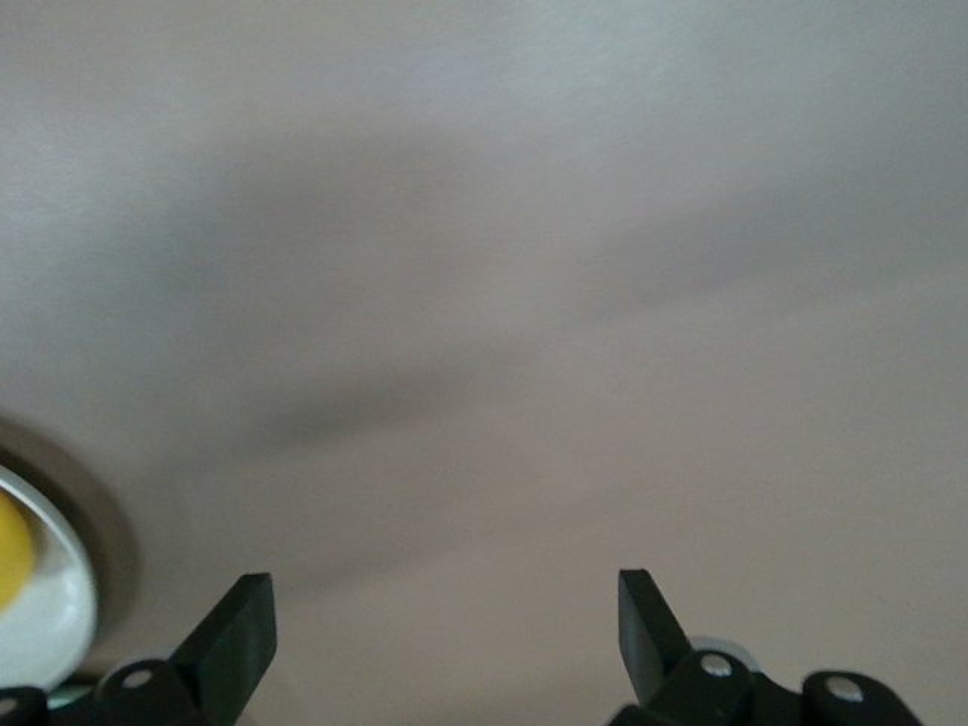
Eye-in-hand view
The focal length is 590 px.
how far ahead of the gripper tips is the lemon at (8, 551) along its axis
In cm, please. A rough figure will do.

14 centimetres more.

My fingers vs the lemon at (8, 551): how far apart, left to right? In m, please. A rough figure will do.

Probably 0.24 metres left.

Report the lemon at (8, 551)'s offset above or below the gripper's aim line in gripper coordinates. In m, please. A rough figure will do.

Move 0.05 metres down.

